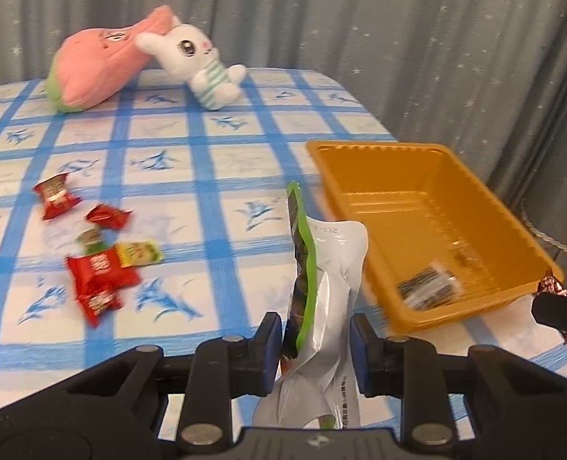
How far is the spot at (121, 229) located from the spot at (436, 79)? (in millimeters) 1030
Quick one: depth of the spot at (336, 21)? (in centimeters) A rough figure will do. 85
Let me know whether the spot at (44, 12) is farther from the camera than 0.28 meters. Yes.
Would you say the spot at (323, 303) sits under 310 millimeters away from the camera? Yes.
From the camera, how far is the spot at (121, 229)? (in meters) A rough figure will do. 0.40
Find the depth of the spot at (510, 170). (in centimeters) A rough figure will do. 130
